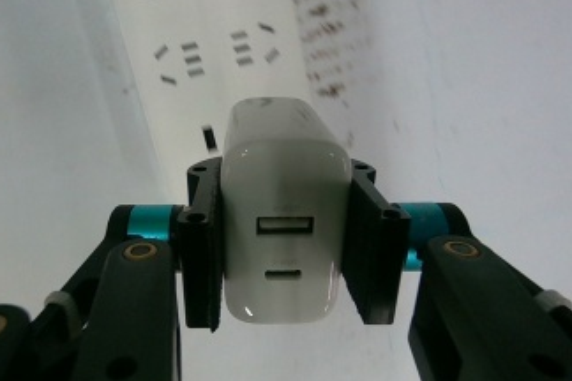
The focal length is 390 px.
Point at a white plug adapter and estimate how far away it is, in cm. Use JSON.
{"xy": [285, 180], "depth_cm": 9.0}
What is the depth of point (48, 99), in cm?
21.9
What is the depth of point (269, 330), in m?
0.267
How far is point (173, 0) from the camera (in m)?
0.200
